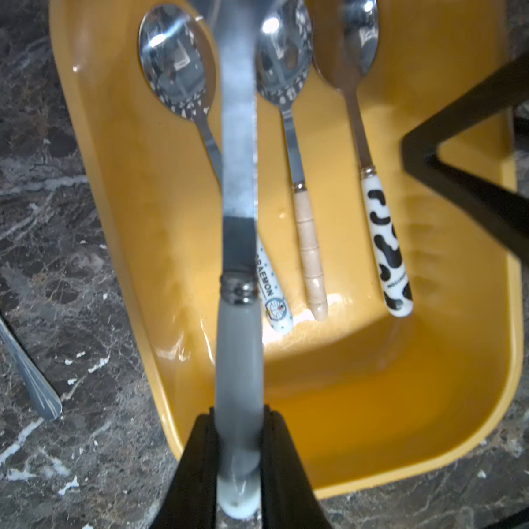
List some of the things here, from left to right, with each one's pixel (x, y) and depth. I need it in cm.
1. silver metal spoon: [176, 57]; 15.5 cm
2. silver metal spoon: [242, 478]; 8.1 cm
3. silver metal spoon: [284, 56]; 15.3 cm
4. silver metal spoon: [346, 35]; 15.5 cm

